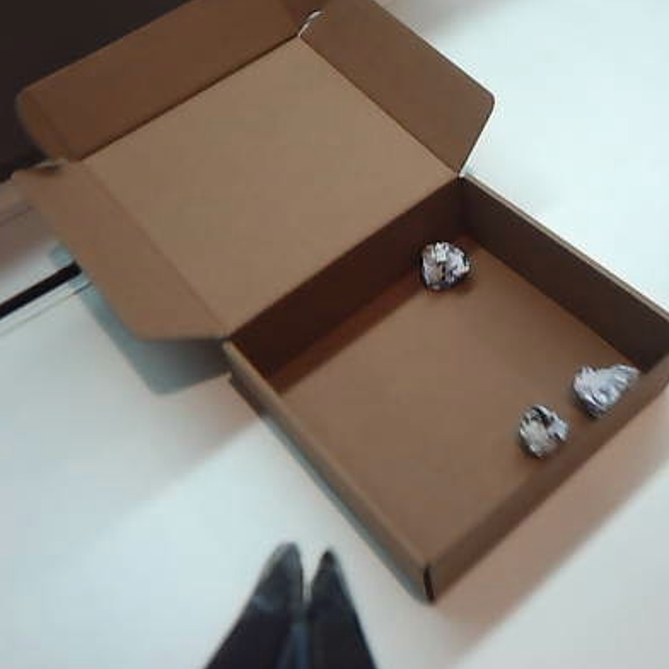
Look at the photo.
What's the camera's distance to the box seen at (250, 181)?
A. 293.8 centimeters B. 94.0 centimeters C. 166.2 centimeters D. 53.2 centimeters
D
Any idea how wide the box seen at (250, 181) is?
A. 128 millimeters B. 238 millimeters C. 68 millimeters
B
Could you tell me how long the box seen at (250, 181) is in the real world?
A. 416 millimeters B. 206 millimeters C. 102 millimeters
A
